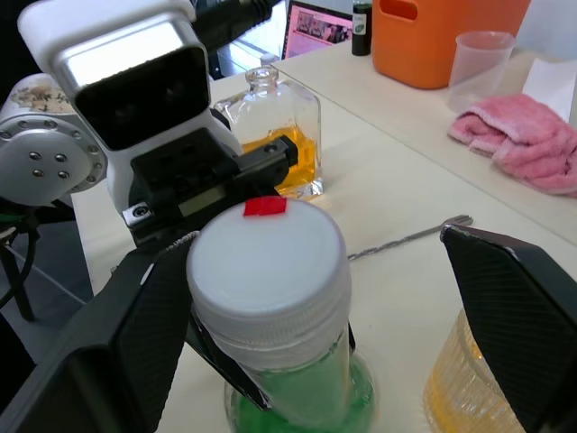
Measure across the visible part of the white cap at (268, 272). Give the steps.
True size ≈ 3.7 cm
Edge pixels: (262, 215), (279, 368)
Apparent size = √((279 - 262)² + (368 - 215)²) = 154 px
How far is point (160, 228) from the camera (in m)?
0.138
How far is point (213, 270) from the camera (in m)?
0.080
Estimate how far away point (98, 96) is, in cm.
9.4
